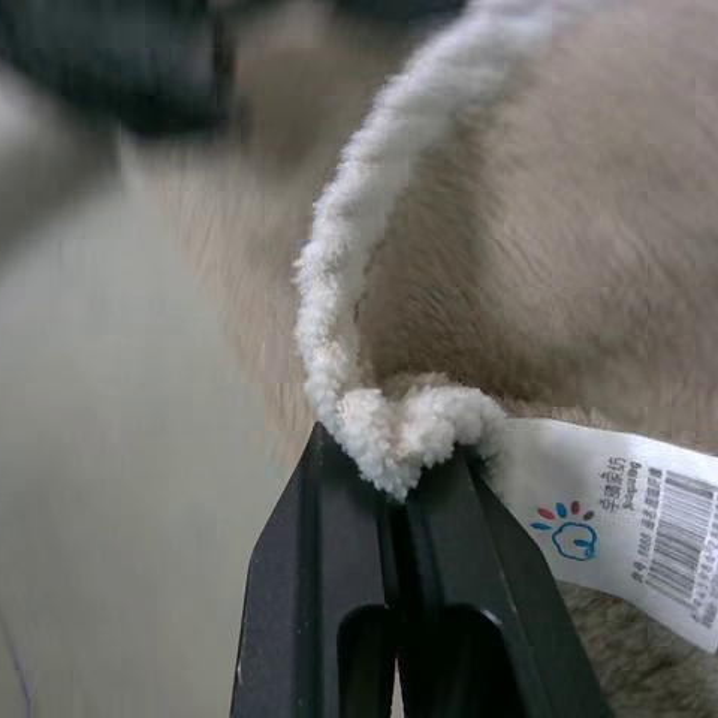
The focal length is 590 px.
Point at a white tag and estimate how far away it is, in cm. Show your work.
Position in the image: (634, 524)
Edge pixels: (596, 588), (640, 436)
Span in the image = sqrt((640 - 596)**2 + (588 - 436)**2) = 158 px
Actual span ~ 2.4 cm
Depth = focal length * actual span / span in the image = 590 * 2.4 / 158 = 9.0 cm
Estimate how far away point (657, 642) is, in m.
0.08
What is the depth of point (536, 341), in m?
0.09
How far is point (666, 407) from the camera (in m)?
0.09
